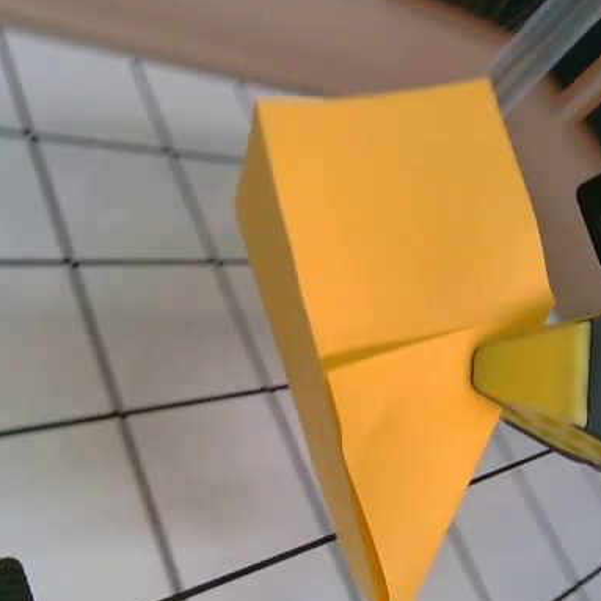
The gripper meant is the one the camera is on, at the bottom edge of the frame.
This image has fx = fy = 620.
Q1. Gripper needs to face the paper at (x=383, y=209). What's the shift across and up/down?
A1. 2.0cm to the right, 2.4cm up

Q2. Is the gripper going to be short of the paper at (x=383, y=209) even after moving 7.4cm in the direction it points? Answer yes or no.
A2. yes

